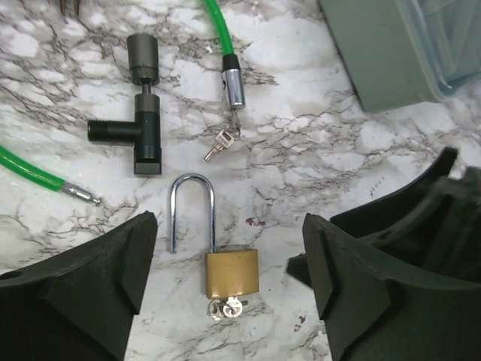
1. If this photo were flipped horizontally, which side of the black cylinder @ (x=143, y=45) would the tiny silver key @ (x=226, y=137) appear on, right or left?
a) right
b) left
b) left
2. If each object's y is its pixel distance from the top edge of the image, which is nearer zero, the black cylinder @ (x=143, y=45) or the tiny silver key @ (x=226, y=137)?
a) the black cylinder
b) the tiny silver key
a) the black cylinder
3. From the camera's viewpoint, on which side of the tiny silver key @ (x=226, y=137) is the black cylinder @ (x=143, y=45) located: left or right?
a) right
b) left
b) left
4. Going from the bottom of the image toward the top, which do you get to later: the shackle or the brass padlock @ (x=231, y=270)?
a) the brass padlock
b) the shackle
b) the shackle
